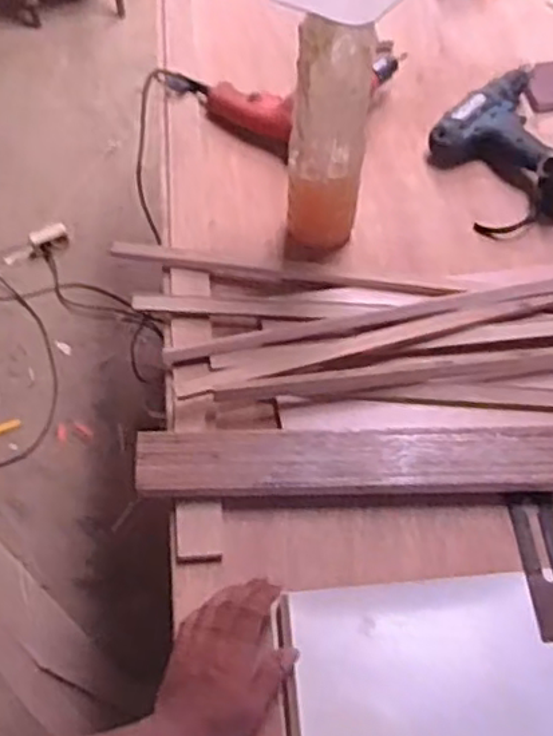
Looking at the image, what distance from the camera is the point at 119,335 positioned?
6.323 ft

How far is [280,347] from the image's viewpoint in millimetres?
858

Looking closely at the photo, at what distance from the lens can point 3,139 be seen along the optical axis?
7.903 ft

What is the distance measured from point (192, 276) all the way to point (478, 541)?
45.3 cm

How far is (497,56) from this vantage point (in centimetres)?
120.5

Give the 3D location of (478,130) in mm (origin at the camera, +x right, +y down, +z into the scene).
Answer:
(262, -305, 1032)

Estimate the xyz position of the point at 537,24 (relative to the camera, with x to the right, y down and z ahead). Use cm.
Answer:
(41.3, -54.0, 128.0)

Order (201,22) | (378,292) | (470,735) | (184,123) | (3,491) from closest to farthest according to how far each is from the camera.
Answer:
(470,735), (378,292), (184,123), (201,22), (3,491)

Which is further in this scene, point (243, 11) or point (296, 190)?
point (243, 11)

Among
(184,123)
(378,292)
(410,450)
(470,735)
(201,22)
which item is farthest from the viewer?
(201,22)

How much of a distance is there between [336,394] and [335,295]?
144mm

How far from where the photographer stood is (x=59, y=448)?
176.3 centimetres

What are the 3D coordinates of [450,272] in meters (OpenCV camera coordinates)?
(0.208, -0.112, 0.933)

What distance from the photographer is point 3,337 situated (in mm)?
1963

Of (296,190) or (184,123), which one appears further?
(184,123)

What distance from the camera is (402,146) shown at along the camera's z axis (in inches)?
43.13

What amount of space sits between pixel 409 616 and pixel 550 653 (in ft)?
0.45

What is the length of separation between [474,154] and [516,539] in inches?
21.40

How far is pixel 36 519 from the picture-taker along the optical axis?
1665 millimetres

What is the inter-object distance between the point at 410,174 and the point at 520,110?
19.4 centimetres

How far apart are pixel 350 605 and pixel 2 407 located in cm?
138.3

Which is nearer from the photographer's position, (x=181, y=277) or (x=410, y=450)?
(x=410, y=450)

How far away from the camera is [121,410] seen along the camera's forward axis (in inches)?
71.13
